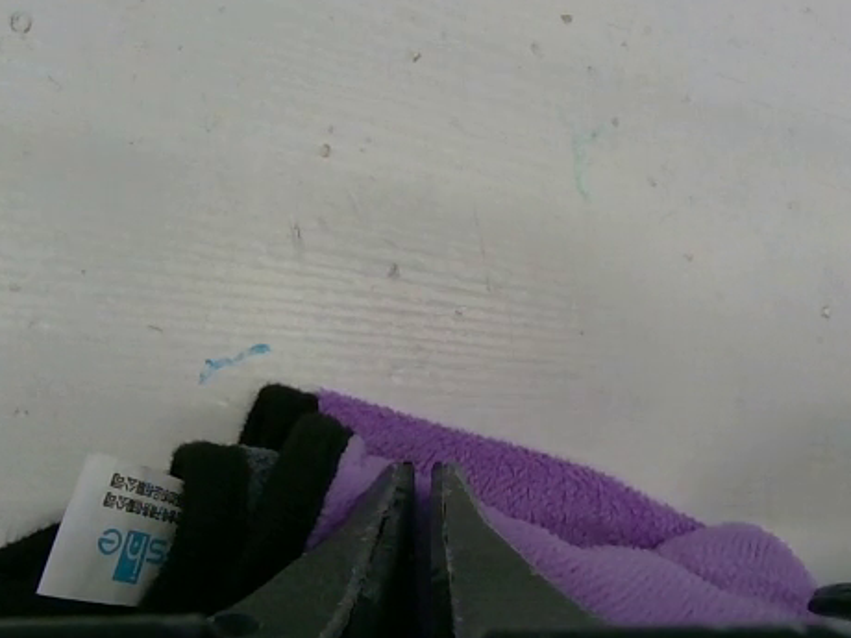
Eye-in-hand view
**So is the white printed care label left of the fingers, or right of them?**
left

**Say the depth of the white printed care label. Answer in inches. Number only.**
4.1

